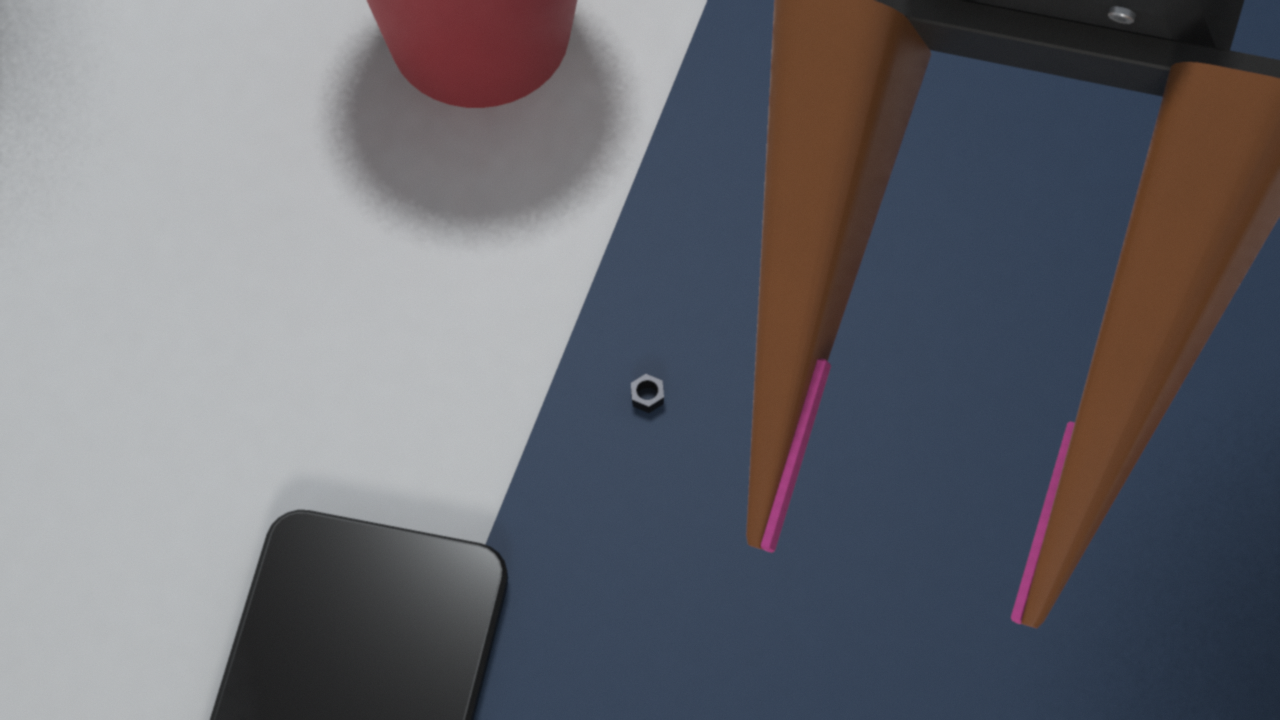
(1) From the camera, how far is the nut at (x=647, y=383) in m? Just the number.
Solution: 0.779
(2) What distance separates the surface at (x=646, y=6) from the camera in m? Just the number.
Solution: 0.850
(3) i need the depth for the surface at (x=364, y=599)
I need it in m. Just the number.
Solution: 0.741
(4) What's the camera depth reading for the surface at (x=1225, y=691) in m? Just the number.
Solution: 0.734
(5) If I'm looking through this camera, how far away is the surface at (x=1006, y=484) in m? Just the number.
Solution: 0.766
